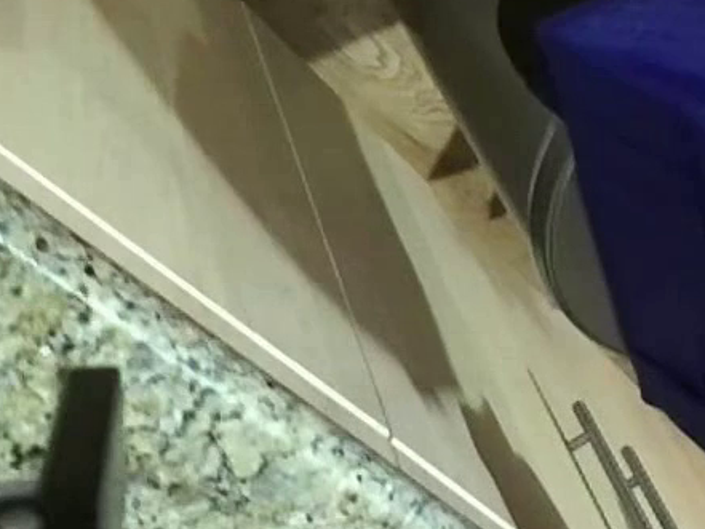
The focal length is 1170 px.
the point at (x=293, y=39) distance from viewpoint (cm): 137.8
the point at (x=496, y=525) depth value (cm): 73.5
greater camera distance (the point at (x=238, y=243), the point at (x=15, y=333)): point at (x=238, y=243)
